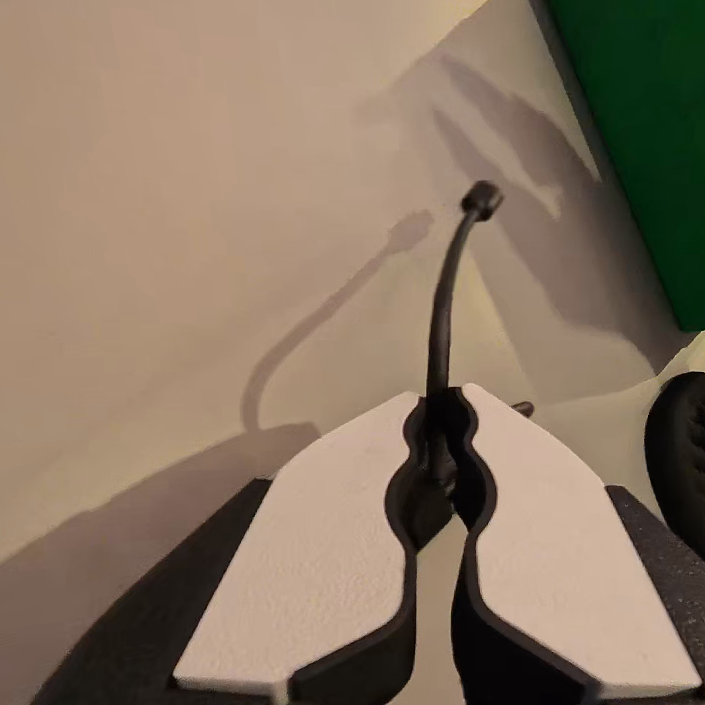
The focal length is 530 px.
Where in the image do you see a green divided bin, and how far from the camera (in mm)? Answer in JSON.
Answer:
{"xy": [697, 91], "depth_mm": 303}

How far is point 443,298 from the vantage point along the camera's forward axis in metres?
0.155

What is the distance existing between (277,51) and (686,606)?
223 mm

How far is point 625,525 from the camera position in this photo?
0.253ft

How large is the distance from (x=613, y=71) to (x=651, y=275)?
129mm

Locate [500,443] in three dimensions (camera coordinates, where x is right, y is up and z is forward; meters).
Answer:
(0.030, -0.018, 0.101)

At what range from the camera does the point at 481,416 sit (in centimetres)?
11.0

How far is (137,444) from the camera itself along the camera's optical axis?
0.150 metres

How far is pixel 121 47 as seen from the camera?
0.187 m

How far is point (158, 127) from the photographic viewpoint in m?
0.184

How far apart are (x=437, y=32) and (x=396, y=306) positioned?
0.157 m

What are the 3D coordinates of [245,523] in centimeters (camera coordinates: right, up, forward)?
(-1.6, -2.8, 8.7)

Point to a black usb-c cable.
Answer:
(443, 318)

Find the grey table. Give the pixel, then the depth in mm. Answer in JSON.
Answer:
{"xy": [85, 70], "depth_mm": 178}

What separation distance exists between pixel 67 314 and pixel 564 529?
0.435 ft

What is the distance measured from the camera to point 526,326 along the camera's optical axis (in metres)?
0.256

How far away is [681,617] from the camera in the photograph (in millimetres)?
60
